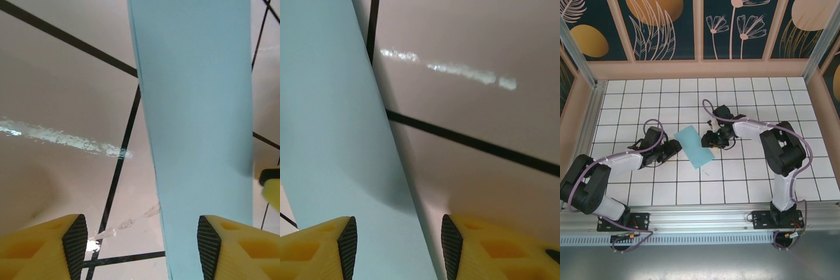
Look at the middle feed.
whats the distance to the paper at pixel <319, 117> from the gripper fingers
The separation between the fingertips and the paper at pixel <319, 117> measures 6.9 cm.
